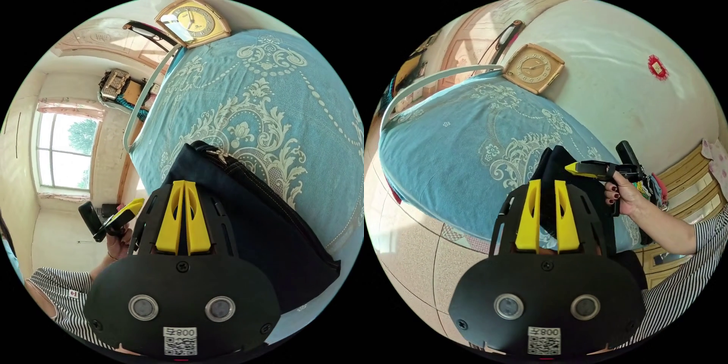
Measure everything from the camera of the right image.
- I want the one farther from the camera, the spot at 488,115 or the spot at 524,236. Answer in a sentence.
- Of the spot at 488,115 and the spot at 524,236, the more distant from the viewpoint is the spot at 488,115.
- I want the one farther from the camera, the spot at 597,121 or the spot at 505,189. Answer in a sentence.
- Of the spot at 597,121 and the spot at 505,189, the more distant from the viewpoint is the spot at 597,121.
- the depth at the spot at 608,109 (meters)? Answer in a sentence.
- The range from the camera to the spot at 608,109 is 1.005 meters.
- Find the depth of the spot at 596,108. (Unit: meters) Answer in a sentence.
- The range from the camera to the spot at 596,108 is 1.042 meters.
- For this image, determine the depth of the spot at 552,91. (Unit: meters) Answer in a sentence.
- The distance from the camera to the spot at 552,91 is 0.960 meters.
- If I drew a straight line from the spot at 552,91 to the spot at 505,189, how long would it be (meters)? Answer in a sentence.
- Between the spot at 552,91 and the spot at 505,189, the distance is 1.297 meters.
